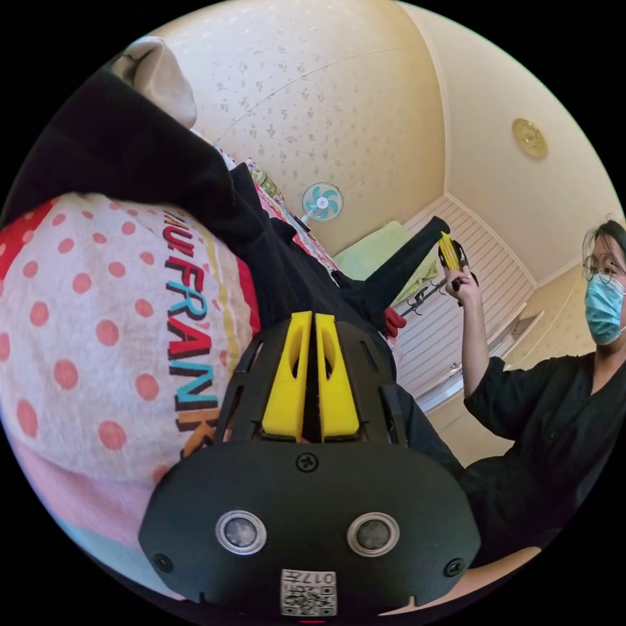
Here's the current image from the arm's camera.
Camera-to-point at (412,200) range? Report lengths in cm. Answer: roughly 269 centimeters
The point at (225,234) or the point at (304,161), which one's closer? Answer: the point at (225,234)
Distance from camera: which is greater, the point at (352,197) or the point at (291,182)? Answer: the point at (352,197)
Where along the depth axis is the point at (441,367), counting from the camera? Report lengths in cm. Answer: roughly 259 centimeters
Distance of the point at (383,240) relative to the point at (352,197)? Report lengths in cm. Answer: roughly 97 centimeters
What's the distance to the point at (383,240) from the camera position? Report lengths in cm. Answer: roughly 285 centimeters
